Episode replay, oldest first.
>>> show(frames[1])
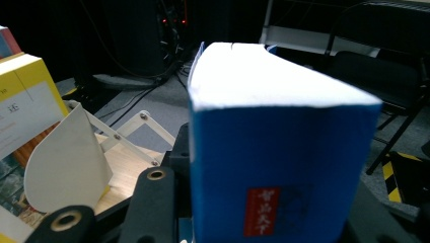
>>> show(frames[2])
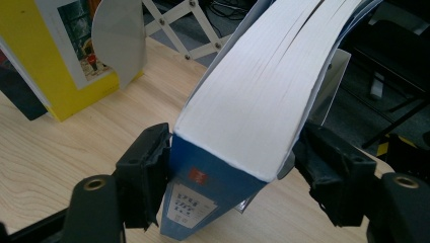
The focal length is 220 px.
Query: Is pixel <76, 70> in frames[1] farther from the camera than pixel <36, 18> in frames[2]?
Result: yes
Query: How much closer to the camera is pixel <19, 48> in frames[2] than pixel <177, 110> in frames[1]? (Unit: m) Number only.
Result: 1.260
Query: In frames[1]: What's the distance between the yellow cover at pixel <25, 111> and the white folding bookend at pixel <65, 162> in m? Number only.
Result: 0.073
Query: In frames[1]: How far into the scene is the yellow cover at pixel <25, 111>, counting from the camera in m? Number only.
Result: 0.189
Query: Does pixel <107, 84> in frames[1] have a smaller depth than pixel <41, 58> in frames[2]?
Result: no
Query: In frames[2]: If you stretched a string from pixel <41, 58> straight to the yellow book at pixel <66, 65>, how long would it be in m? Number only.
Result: 0.030
